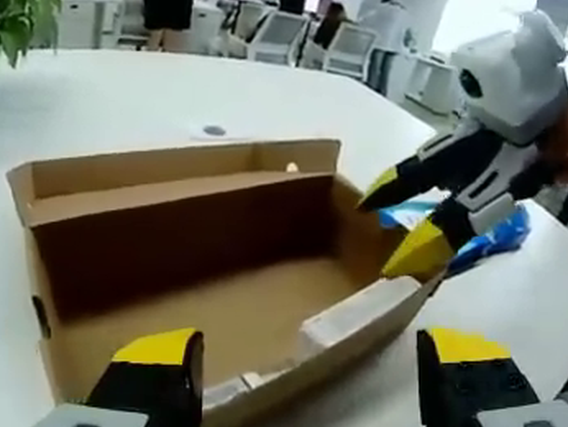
Q1. What margin of depth does the point at column 334, row 301 have over the point at column 457, row 399?
A1. 0.254 meters

Q2. Check which of the point at column 156, row 311 and the point at column 353, row 188 is farther from the camera.
A2. the point at column 353, row 188

Q3. Work out how far the point at column 457, row 399 is from the point at column 567, row 385.
A3. 0.381 meters

Q4. How far is the open cardboard shoe box seen at column 206, row 266 from where the picture was taken?
A4. 0.311 meters

Q5. Checking: how far is the point at column 258, row 422 from my camera right now?
A5. 0.213 meters

Q6. I want to know how far the open cardboard shoe box seen at column 206, row 266 is from the point at column 353, row 188.
A6. 0.160 meters

